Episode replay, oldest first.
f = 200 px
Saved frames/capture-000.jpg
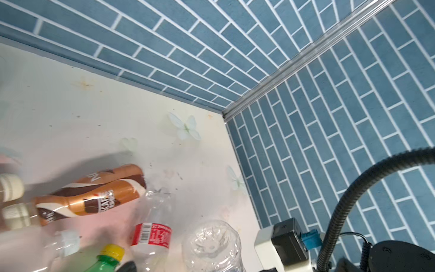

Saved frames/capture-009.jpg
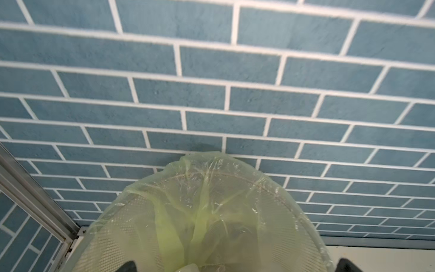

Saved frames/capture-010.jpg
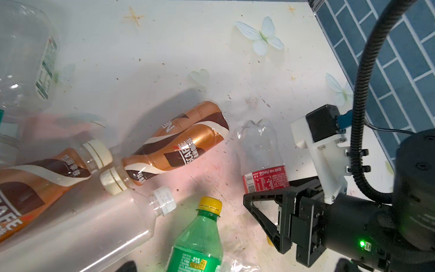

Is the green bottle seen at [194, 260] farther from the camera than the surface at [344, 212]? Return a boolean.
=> true
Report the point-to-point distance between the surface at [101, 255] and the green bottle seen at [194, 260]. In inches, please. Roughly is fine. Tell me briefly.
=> Just about 3 inches.
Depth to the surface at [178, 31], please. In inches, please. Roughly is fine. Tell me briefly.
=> Somewhere near 15 inches.
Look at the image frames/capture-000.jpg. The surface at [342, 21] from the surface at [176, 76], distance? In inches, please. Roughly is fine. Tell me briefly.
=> Straight line: 20 inches.
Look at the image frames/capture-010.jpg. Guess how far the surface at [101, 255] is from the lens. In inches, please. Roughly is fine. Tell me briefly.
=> Looks like 8 inches.
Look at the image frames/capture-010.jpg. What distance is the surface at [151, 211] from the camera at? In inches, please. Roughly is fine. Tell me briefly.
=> Depth: 9 inches.
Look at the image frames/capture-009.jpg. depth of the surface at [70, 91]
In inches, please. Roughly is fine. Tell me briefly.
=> Somewhere near 12 inches.
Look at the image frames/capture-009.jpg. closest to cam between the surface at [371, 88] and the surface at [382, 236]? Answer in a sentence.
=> That's the surface at [371, 88].
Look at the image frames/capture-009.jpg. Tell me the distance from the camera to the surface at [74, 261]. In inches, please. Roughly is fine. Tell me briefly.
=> Approximately 8 inches.
